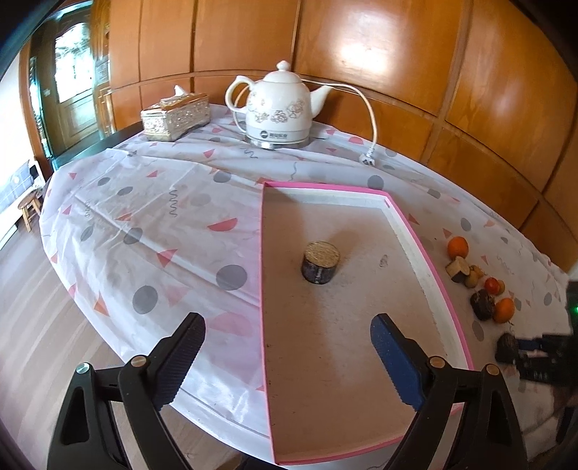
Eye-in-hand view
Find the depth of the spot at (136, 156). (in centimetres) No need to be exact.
40 cm.
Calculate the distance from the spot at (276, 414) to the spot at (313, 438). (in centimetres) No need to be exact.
4 cm.
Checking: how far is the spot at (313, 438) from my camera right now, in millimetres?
123 mm.
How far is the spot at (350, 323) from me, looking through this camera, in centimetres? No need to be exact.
19 cm.
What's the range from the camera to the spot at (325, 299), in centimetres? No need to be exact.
21 cm.
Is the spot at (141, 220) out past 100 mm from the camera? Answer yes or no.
Yes.
